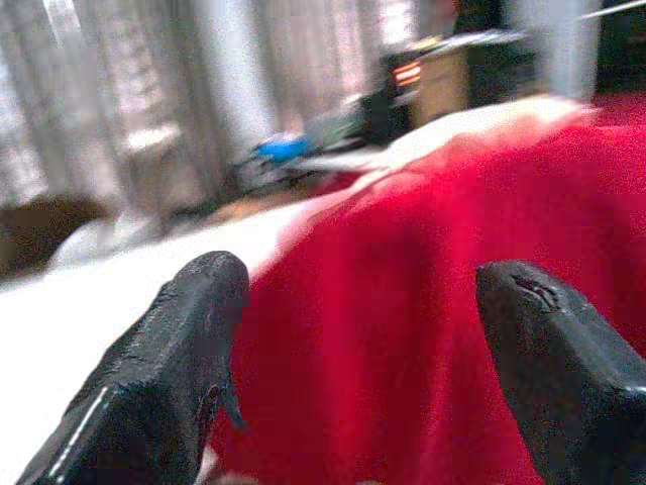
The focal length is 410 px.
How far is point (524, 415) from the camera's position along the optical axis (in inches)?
2.95

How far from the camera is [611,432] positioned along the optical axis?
0.193 feet

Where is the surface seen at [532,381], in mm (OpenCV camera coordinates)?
(36, 24, 74)

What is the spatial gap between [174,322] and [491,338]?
0.07 m

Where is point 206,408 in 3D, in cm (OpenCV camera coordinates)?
(-2.1, 2.7, 6.8)

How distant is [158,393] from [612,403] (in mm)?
69

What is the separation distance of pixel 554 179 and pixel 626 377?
0.11 metres

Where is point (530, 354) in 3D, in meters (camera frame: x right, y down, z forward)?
(0.035, 0.019, 0.074)

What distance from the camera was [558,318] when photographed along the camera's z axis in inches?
2.78

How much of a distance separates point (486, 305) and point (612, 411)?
3.6 cm

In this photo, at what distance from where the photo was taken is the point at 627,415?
58 mm

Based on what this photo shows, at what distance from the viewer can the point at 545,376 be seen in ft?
0.23

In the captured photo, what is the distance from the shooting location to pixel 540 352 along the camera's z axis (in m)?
0.07

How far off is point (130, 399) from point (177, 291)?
0.072 feet

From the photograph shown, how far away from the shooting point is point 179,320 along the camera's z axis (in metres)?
0.07

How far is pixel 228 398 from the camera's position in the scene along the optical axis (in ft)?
0.32

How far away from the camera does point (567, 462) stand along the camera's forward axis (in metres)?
0.06
